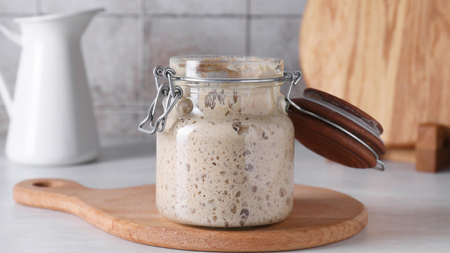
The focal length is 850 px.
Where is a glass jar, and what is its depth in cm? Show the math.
Location: (227, 145)
Edge pixels: (221, 227), (232, 57)
Span in pixels = sqrt((232 - 221)^2 + (227 - 57)^2) = 170 px
Actual span: about 12.4 cm
Distance from the camera = focal length * actual span / span in pixels = 850 * 12.4 / 170 = 62.0 cm
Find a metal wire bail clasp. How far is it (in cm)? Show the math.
Location: (167, 100)
Edge pixels: (152, 134), (171, 68)
Span in pixels = sqrt((171 - 152)^2 + (134 - 68)^2) = 69 px
Actual span: about 5.1 cm
Distance from the camera = focal length * actual span / span in pixels = 850 * 5.1 / 69 = 62.8 cm
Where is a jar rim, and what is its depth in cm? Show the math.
Location: (227, 66)
Edge pixels: (169, 65), (282, 67)
Span in pixels = sqrt((282 - 169)^2 + (67 - 65)^2) = 113 px
Actual span: about 8.3 cm
Distance from the camera = focal length * actual span / span in pixels = 850 * 8.3 / 113 = 62.4 cm
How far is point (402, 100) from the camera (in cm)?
92.4
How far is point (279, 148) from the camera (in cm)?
62.6
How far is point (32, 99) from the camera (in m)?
0.92
